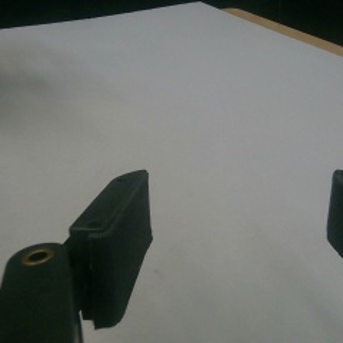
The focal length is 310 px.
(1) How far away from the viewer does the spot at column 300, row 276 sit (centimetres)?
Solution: 18.2 centimetres
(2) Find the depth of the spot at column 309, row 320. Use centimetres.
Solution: 16.2 centimetres
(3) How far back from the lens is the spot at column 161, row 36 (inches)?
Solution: 19.8 inches
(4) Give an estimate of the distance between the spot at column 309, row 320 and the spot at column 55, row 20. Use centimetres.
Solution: 59.4 centimetres
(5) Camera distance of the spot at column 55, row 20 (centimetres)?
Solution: 56.2 centimetres
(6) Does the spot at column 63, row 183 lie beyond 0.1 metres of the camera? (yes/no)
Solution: yes
